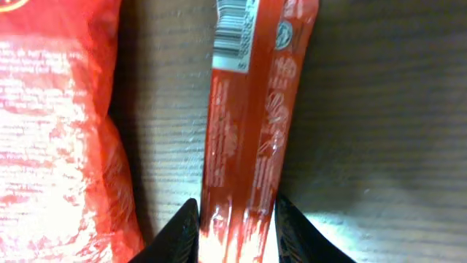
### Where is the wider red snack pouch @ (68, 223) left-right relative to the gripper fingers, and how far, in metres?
0.056 left

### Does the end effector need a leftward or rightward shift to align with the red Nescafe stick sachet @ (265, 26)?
right

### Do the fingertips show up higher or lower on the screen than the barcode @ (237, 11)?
Lower

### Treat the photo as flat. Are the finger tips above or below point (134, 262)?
Above

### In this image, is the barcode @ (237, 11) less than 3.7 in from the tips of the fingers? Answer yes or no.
Yes

